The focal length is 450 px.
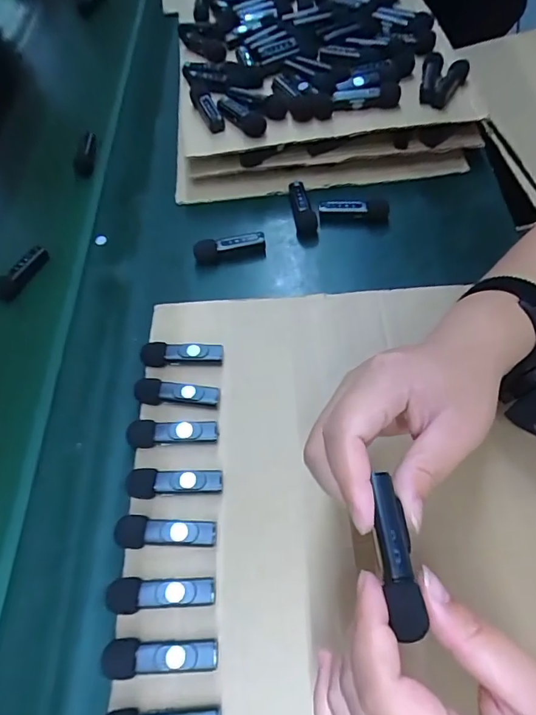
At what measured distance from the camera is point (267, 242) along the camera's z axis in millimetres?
421

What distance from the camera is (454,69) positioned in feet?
1.417

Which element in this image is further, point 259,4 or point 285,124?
point 259,4

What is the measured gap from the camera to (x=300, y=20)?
49.5cm

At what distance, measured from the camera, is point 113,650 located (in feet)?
0.838

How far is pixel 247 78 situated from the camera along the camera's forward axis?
0.457m

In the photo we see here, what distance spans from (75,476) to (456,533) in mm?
264

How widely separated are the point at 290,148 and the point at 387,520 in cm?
35.7

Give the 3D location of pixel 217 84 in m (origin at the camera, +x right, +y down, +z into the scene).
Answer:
(-0.051, -0.276, 0.455)

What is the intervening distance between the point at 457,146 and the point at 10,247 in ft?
3.272

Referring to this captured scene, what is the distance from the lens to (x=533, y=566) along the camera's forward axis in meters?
0.282

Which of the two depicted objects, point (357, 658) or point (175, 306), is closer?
point (357, 658)

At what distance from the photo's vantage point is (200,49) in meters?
0.504

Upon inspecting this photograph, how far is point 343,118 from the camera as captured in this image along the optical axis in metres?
0.425

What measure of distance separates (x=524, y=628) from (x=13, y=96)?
1.392 meters

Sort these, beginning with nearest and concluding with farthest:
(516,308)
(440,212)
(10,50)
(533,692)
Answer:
(533,692)
(516,308)
(440,212)
(10,50)

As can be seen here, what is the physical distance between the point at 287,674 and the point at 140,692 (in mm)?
83

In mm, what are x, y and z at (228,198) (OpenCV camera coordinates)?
(-40, -161, 455)

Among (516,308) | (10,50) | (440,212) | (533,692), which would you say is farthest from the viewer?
(10,50)

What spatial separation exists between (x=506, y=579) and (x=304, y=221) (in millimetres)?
324

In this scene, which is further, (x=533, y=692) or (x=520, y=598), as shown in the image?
(x=520, y=598)

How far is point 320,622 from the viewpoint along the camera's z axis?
268mm

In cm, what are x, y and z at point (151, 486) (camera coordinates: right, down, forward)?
(-7.8, 8.7, 30.3)
